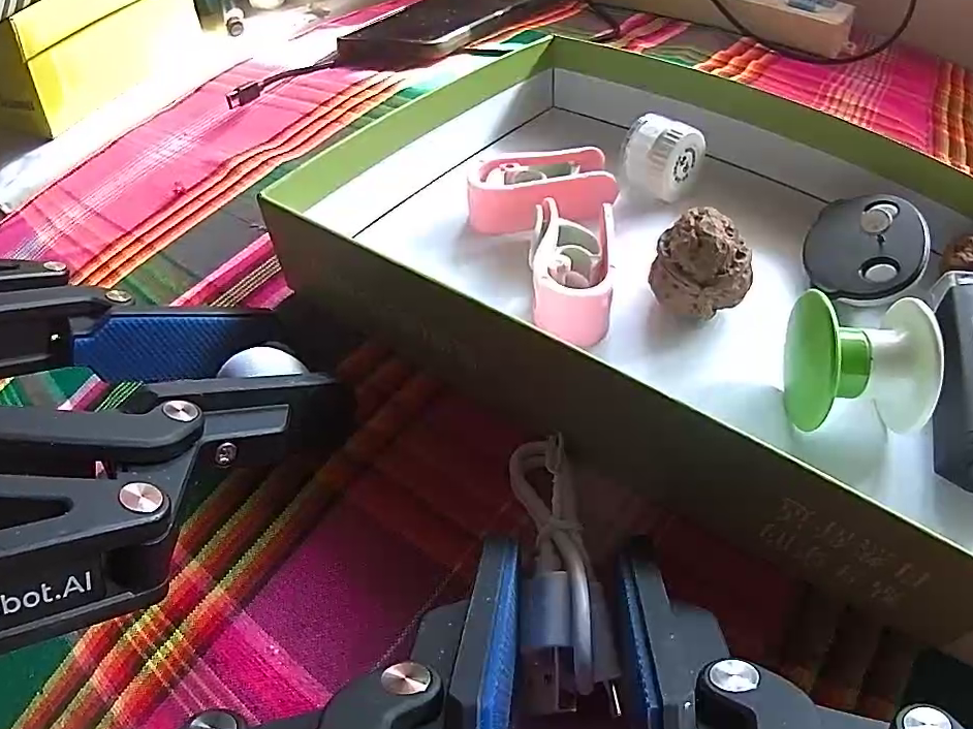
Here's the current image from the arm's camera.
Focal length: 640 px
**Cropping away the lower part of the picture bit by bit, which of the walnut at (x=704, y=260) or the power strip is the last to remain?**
the power strip

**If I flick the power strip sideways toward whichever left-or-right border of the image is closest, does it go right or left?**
right

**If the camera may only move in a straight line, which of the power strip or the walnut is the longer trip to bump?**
the power strip

